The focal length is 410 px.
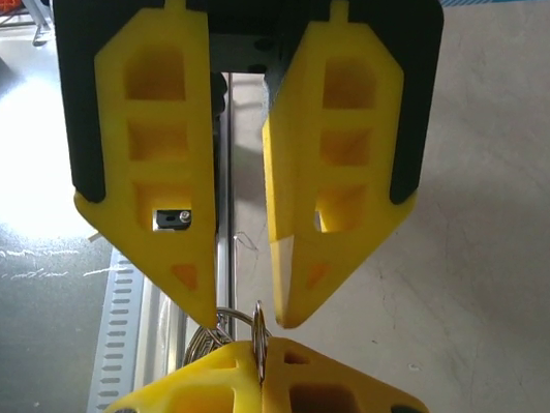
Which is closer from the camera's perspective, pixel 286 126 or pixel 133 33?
pixel 133 33

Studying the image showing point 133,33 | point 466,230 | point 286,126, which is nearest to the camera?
point 133,33

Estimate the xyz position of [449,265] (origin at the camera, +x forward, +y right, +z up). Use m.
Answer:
(0.424, 0.179, -0.061)

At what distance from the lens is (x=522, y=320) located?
39.5 cm

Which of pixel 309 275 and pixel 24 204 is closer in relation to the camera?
pixel 309 275

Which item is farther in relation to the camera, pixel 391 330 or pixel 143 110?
pixel 391 330

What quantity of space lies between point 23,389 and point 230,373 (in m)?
0.40

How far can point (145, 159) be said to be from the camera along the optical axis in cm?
7.9

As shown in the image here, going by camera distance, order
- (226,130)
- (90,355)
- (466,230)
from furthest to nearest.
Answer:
1. (226,130)
2. (466,230)
3. (90,355)

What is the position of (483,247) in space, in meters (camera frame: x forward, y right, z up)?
(0.433, 0.217, -0.043)

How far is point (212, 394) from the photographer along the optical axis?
72 mm

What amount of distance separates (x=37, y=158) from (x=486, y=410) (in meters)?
0.56

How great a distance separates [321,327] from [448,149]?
0.27m

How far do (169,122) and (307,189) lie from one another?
0.03 meters

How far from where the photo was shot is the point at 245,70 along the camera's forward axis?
130 mm

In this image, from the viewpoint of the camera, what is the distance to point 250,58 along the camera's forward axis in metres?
0.12

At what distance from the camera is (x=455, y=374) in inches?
14.63

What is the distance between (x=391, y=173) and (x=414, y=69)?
0.069ft

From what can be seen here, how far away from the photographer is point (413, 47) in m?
0.08

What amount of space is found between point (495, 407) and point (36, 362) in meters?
0.42

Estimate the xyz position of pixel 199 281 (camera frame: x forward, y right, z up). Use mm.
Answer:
(82, -16, -15)

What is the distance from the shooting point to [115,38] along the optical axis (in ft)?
0.23

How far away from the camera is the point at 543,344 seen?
38.4cm
